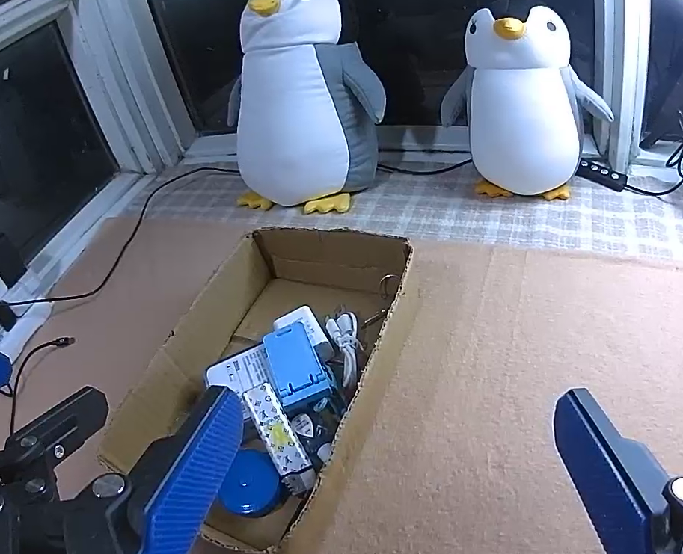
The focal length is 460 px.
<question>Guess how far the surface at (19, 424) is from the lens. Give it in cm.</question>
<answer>The depth is 41.3 centimeters.</answer>
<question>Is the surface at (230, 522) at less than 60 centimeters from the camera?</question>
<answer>Yes.</answer>
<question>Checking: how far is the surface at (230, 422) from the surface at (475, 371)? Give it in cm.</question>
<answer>Around 26.5 centimeters.</answer>
